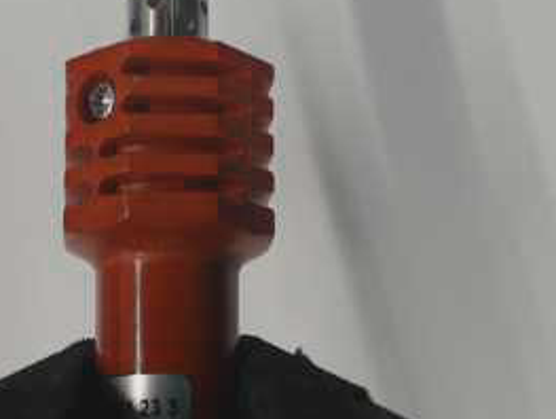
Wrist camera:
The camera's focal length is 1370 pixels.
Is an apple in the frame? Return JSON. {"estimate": false}
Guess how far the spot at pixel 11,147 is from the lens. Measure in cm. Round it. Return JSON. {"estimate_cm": 21}
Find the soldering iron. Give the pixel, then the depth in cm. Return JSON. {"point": [165, 225], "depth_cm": 15}
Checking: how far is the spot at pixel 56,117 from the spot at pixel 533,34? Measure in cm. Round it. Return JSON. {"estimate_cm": 7}
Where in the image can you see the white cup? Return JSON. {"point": null}
